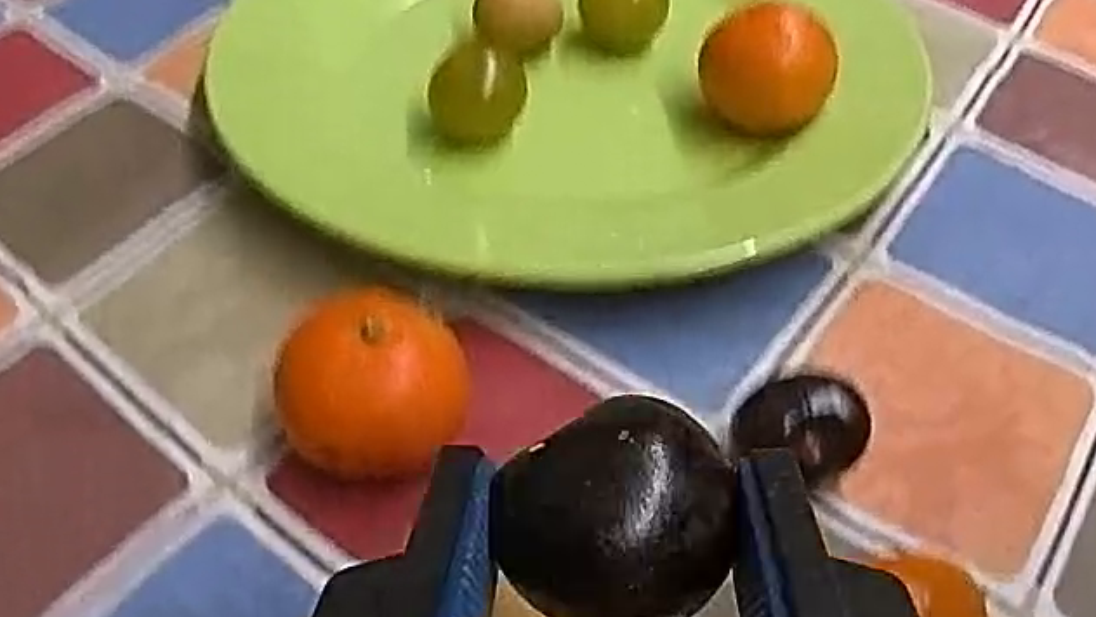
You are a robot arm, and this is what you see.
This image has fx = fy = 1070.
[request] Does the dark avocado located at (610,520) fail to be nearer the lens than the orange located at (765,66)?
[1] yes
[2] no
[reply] 2
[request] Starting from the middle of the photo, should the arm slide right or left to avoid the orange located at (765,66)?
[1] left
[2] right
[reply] 1
